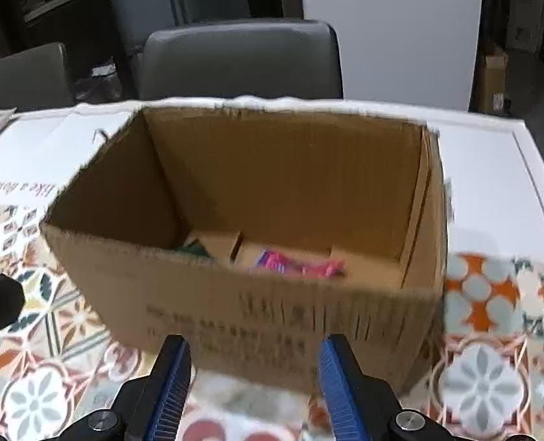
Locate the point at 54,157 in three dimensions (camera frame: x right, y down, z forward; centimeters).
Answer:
(-35.8, -10.8, 58.8)

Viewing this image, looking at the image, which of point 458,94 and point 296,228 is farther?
point 458,94

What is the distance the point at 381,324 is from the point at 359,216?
162mm

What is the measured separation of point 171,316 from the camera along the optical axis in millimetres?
237

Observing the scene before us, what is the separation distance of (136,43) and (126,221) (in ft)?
4.998

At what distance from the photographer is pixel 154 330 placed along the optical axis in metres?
0.265

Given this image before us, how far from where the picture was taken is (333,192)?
0.319 meters

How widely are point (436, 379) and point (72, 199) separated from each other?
11.81 inches

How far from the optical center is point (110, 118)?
65.7cm

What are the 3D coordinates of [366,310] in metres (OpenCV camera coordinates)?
(0.043, 0.040, 0.174)

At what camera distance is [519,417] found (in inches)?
9.40

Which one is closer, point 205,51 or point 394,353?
point 394,353

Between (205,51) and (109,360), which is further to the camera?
(205,51)

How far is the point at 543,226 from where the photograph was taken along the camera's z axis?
377mm

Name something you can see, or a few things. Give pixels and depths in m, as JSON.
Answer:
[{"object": "cardboard box", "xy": [269, 304], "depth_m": 0.192}]

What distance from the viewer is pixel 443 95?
1.292 metres

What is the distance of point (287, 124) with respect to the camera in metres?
0.288

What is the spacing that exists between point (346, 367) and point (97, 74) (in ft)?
8.564
